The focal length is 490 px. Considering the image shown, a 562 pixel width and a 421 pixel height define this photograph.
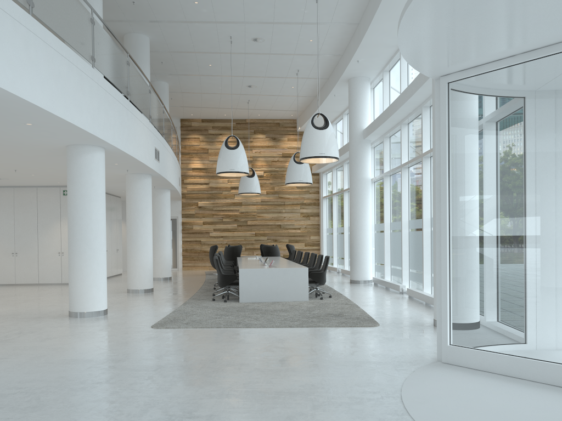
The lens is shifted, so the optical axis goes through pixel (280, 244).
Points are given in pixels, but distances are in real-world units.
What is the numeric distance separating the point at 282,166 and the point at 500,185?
17247mm

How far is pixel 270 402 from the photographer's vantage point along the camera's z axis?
412 centimetres

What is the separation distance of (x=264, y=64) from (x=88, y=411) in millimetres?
12967

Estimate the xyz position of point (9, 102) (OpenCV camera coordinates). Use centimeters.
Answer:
(-334, -175, 599)

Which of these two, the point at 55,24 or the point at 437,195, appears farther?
the point at 55,24

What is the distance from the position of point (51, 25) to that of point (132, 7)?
5.14 m

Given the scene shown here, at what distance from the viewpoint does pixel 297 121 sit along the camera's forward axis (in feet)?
70.7

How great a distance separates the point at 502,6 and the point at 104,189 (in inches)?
288

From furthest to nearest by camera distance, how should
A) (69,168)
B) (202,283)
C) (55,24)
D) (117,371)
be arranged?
(202,283) > (69,168) > (55,24) > (117,371)

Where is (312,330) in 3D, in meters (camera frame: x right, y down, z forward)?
(0.46, 1.29, 7.26)

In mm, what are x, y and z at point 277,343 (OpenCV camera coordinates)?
(-47, 1310, 6383)

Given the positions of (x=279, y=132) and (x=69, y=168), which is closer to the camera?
(x=69, y=168)

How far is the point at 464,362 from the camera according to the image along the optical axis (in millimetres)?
5130

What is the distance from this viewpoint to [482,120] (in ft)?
16.3

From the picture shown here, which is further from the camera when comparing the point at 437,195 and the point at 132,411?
the point at 437,195

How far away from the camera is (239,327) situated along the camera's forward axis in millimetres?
7551

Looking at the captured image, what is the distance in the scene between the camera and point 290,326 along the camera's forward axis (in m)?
7.58

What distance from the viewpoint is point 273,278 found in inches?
413

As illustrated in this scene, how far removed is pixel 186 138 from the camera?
21499mm

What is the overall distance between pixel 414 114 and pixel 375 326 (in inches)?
233

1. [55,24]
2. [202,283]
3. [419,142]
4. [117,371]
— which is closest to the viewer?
[117,371]

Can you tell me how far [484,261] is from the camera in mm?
4980

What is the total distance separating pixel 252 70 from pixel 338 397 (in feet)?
43.3
